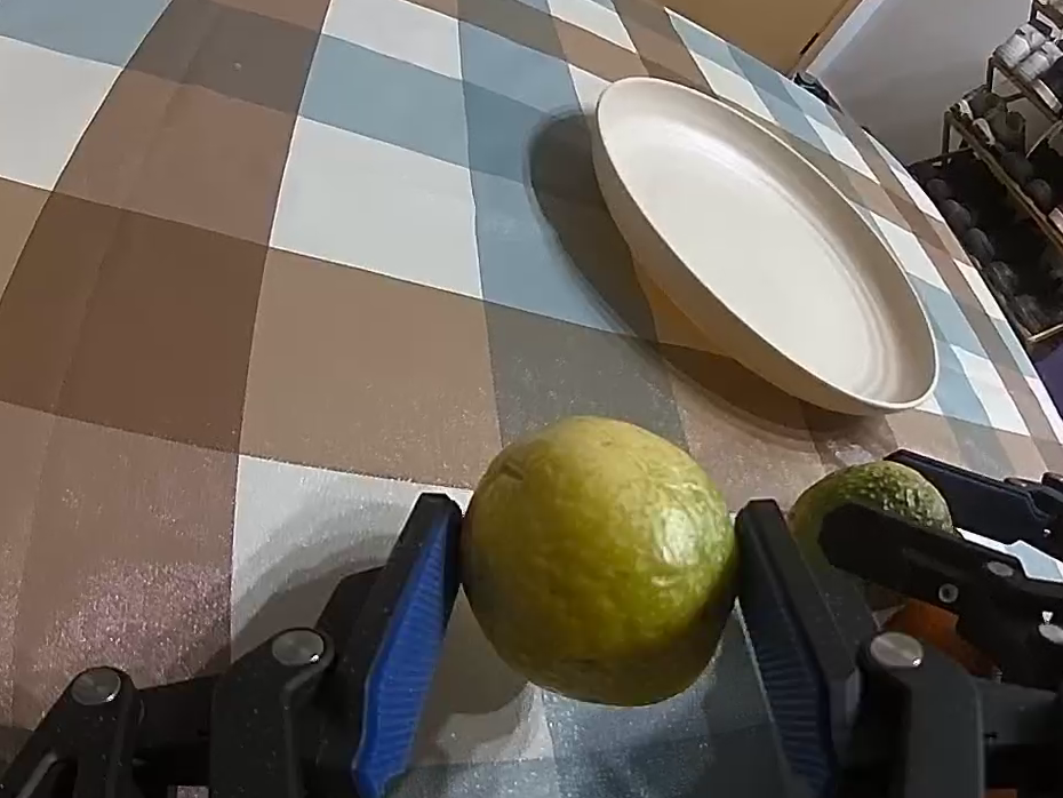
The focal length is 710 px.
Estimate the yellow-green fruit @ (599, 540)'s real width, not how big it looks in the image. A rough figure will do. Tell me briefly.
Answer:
Something like 2 in.
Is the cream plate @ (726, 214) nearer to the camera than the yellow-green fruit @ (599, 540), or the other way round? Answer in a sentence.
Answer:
The yellow-green fruit is nearer.
